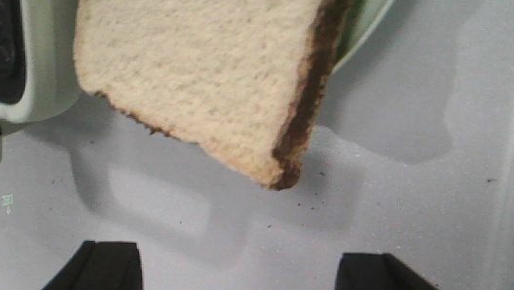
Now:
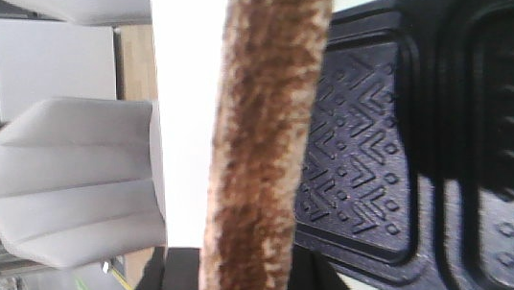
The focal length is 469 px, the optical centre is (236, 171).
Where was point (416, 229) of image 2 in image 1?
out of view
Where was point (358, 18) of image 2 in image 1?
out of view
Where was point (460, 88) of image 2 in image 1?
out of view
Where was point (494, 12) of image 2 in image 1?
out of view
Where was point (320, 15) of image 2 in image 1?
out of view
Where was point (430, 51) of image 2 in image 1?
out of view
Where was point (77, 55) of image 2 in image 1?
out of view
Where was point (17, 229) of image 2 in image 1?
out of view
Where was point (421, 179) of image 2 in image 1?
out of view
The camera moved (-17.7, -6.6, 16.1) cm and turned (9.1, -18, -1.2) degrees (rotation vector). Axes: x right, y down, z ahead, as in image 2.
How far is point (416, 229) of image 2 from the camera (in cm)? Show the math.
Match in image 1: out of view, so can't triangulate
Estimated depth ≈ 21.3 cm
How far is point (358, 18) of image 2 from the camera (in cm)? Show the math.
Match in image 1: out of view, so can't triangulate
Estimated depth ≈ 22.5 cm
